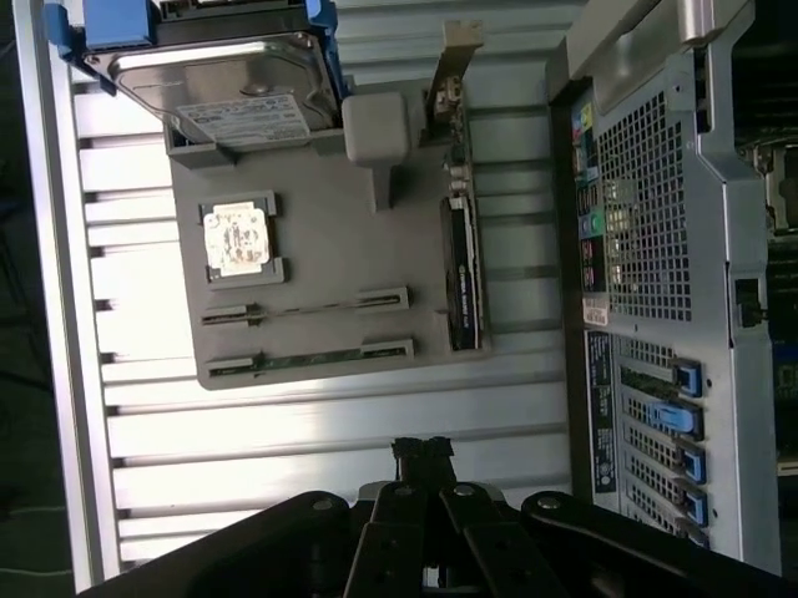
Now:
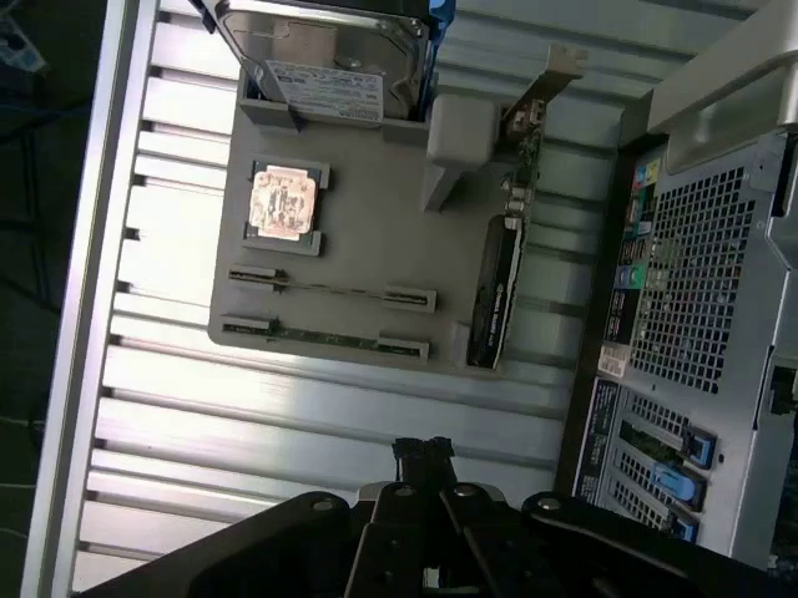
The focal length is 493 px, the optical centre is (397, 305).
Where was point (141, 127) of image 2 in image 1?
[85, 200]
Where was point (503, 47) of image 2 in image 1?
[413, 33]
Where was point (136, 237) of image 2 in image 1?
[108, 307]
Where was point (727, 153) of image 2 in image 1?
[646, 82]
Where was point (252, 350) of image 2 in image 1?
[245, 388]
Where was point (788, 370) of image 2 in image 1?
[749, 281]
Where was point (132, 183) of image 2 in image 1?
[91, 256]
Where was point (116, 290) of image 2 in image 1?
[102, 363]
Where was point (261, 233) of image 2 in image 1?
[223, 273]
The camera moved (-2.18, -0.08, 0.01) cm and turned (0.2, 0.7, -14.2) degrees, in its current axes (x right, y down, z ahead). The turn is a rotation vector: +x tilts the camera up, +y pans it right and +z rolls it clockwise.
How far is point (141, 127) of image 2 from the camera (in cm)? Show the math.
Match in image 1: (85, 200)
Lens distortion: small
Without the rotation = (85, 200) rotated by (-0.2, -0.7, 14.2) degrees = (112, 126)
Disparity in x = 112 - 141 = -29 px
Pixels from centre = 112 - 397 = -285 px
Depth = (focal length * move right - pixels from centre * move ahead) / disparity = (493 * (-2.18) - (-285) * 0.01) / (-29) = (-1074.74 - (-2.85)) / (-29) = -1071.89 / (-29) = 37.0 cm
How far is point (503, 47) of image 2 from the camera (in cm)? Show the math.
Match in image 1: (413, 33)
Lens distortion: small
Without the rotation = (413, 33) rotated by (-0.2, -0.7, 14.2) degrees = (473, 47)
Disparity in x = 473 - 503 = -30 px
Pixels from centre = 473 - 397 = 76 px
Depth = (focal length * move right - pixels from centre * move ahead) / disparity = (493 * (-2.18) - 76 * 0.01) / (-30) = (-1074.74 - 0.76) / (-30) = -1075.5 / (-30) = 35.9 cm
